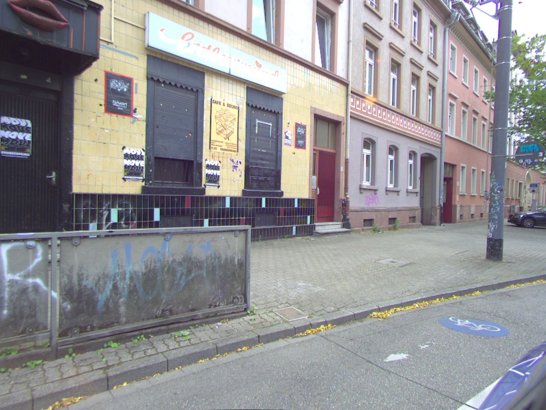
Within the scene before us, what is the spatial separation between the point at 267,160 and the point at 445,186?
14016mm

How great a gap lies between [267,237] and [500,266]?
209 inches

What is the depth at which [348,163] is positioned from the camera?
12.1m

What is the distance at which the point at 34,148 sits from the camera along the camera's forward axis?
533cm

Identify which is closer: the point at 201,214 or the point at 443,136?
the point at 201,214

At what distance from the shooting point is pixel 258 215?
916cm

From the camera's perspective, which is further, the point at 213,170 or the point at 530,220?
the point at 530,220

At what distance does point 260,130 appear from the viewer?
29.5 feet

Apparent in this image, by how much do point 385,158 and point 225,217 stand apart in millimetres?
8854

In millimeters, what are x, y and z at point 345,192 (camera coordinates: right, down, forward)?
(2550, -437, 12161)

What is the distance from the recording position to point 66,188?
18.1 feet

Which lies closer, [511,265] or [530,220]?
[511,265]

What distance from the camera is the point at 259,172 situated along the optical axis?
357 inches

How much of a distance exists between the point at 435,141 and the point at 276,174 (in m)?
12.3

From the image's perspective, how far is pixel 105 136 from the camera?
6.03m

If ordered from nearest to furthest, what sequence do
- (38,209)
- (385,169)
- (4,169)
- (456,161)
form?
1. (4,169)
2. (38,209)
3. (385,169)
4. (456,161)

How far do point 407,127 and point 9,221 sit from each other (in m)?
15.4

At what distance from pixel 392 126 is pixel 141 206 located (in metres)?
11.5

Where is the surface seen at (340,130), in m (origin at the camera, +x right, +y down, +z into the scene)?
(2.33, -2.49, 11.93)

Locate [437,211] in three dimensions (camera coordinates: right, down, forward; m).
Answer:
(8.93, 0.33, 19.24)

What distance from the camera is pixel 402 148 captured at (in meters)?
15.5

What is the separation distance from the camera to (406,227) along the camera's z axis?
51.2ft

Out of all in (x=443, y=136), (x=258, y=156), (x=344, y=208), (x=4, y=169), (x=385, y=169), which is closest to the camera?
(x=4, y=169)
